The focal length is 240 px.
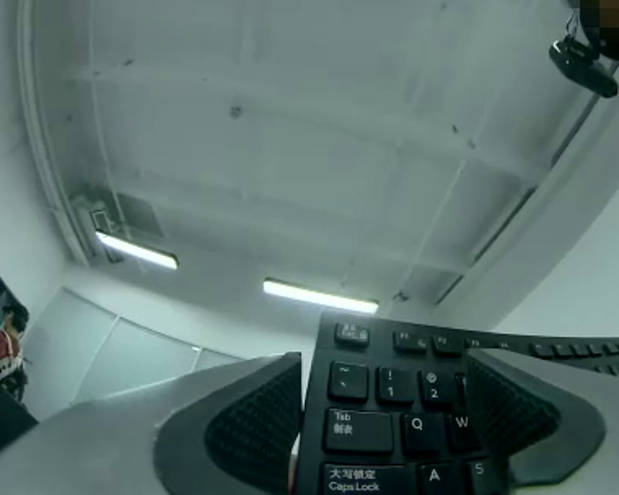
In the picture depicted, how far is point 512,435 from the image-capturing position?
0.045m

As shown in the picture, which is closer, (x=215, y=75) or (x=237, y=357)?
(x=215, y=75)

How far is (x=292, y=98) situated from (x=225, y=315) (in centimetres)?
249.4

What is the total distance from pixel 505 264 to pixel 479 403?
2755mm

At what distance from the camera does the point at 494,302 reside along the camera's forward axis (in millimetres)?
2067

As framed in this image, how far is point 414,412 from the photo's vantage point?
3.21 inches

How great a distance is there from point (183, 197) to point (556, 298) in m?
3.788

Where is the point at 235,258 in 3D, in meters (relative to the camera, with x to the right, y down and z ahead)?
(-1.054, 0.152, 3.604)

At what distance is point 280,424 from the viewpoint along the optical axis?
7.6cm

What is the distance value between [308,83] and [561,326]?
2722 millimetres

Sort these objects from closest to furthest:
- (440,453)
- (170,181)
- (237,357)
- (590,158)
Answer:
(440,453) < (590,158) < (237,357) < (170,181)

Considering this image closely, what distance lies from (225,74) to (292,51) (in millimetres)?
602

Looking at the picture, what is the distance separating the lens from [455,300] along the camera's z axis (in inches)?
118.92

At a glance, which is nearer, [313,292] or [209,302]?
[313,292]

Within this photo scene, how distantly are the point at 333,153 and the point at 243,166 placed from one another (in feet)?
3.197

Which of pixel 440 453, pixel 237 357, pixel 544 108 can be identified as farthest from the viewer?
pixel 237 357

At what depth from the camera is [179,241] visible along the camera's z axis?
3636 millimetres

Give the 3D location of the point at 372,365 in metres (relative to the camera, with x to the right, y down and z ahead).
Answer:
(0.024, 0.051, 0.098)

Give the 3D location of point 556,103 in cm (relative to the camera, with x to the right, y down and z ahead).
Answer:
(205.7, -129.6, 121.8)

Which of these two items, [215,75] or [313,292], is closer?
[215,75]

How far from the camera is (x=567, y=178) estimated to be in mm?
1305

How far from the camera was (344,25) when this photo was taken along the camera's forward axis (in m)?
1.446

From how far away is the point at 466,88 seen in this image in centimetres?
146.4
